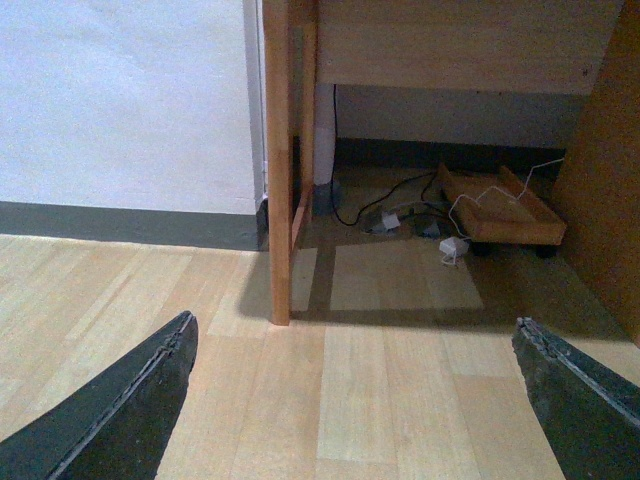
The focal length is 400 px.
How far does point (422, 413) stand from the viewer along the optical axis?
0.658 metres

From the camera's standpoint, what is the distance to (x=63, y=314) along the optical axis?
0.857 meters

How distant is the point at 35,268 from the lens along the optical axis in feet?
3.287

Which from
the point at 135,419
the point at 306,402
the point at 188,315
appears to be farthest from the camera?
the point at 306,402

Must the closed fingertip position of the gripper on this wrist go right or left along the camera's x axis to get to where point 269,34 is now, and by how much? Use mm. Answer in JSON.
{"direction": "left", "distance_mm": 81}

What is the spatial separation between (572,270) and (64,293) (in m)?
1.266

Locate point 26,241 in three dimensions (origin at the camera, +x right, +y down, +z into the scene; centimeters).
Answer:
(-82.7, -1.2, 111.5)

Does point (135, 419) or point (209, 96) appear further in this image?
point (209, 96)

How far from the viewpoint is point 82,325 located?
0.830 meters

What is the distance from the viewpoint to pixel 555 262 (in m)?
1.070

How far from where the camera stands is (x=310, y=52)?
3.447 feet

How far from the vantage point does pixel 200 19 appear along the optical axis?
0.896m

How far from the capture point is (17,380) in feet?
2.298

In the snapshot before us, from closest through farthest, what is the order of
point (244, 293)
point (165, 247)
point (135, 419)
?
point (135, 419), point (244, 293), point (165, 247)

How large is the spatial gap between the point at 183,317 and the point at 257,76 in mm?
995

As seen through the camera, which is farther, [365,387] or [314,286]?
[314,286]

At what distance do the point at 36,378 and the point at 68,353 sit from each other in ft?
0.220

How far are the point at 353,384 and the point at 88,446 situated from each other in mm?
691

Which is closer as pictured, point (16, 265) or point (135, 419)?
point (135, 419)

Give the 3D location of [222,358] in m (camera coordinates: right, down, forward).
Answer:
(-0.184, 0.213, 0.754)

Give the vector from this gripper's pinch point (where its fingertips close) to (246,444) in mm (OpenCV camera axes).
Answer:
(-121, 282, 505)

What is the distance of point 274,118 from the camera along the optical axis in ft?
2.041

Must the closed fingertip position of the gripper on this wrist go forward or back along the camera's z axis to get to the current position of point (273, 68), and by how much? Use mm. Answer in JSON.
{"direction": "forward", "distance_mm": 488}

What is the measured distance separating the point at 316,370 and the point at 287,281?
0.178 m

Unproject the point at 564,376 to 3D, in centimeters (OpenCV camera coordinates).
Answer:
(5.0, 2.7, 8.1)

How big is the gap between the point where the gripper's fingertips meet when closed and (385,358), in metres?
0.703

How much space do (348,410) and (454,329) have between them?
1.024 feet
